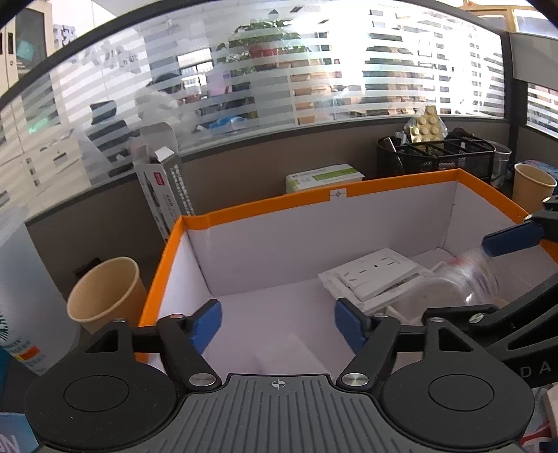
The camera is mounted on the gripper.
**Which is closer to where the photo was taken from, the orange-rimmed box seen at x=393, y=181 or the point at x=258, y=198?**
The orange-rimmed box seen at x=393, y=181

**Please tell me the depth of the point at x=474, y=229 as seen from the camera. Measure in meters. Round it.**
Roughly 0.21 m

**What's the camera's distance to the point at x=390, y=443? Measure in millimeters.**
Roughly 36 mm

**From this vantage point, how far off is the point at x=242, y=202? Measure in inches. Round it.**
Roughly 14 in

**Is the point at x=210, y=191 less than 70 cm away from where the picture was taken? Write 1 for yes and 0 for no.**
1

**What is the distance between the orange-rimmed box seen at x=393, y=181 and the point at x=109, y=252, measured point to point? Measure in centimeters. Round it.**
Roughly 40 cm

